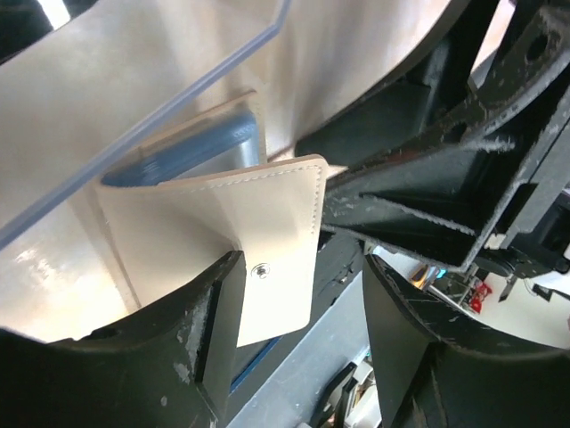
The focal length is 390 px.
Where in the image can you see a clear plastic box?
[141,99]

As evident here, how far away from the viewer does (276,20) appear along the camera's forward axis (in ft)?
0.50

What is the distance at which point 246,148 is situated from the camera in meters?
0.17

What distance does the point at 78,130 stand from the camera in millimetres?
117

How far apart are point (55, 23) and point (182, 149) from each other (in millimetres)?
56

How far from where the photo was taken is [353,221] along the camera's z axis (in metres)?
0.17

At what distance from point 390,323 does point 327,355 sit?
0.45m

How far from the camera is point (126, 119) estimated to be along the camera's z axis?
0.414 ft

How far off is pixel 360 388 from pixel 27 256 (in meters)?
0.75

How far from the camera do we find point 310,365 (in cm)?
47.4

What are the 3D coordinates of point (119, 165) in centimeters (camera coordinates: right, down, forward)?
(-5.6, -1.7, 13.3)

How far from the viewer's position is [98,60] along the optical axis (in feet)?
0.36

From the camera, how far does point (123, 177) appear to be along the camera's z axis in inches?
5.32

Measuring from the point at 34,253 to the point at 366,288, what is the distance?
0.11 metres

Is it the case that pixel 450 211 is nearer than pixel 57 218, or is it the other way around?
pixel 57 218

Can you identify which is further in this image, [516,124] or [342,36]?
[342,36]

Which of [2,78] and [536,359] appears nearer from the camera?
[536,359]

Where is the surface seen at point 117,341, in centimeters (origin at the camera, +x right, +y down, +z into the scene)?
(-2.9, 2.2, 6.7)
